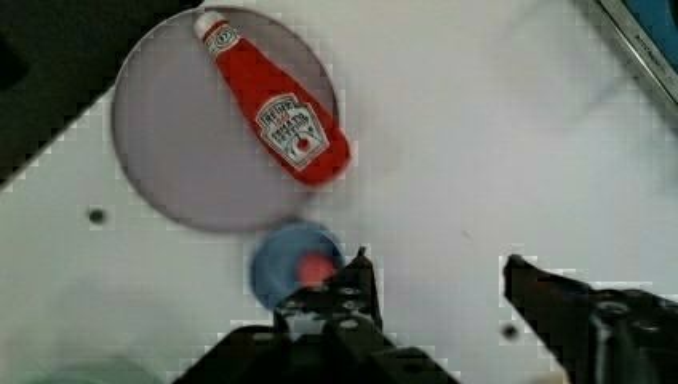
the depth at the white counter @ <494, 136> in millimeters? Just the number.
553
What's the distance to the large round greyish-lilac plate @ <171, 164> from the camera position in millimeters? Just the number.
525
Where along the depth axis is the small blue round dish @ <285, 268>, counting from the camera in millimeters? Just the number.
518
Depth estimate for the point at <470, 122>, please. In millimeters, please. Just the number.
552
